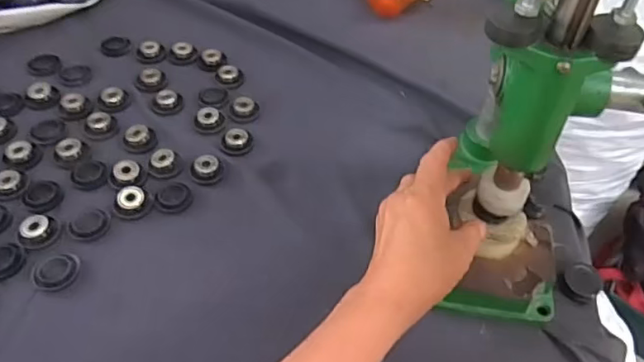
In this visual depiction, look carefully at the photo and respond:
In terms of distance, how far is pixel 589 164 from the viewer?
2.766ft

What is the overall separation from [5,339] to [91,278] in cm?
6.9

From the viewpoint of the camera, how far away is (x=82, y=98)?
23.88 inches

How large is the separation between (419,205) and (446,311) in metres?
0.115

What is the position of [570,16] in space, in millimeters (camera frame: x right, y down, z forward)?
(144, -95, 309)

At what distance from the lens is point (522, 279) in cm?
44.4

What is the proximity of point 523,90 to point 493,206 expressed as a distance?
112 mm

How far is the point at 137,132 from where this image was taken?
1.861 ft

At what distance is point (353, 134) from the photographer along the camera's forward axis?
0.583 meters

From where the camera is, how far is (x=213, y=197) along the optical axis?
53.0 cm

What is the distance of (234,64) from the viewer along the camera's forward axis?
2.150ft

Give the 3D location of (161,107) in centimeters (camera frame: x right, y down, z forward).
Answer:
(-16.6, -7.7, 60.3)

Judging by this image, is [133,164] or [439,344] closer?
[439,344]

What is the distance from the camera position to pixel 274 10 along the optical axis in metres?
0.710

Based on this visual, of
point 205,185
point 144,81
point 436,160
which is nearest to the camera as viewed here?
point 436,160

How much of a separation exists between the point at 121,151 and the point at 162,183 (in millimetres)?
64

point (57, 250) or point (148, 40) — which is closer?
point (57, 250)

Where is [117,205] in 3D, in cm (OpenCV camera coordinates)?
(-17.9, 2.1, 51.6)

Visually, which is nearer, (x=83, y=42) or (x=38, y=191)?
(x=38, y=191)

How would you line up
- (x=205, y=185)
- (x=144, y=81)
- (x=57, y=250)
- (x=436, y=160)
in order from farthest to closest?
(x=144, y=81) > (x=205, y=185) > (x=57, y=250) > (x=436, y=160)

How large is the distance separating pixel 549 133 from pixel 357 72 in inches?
12.31

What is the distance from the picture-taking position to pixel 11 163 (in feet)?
1.793

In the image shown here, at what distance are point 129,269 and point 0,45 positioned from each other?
1.177ft
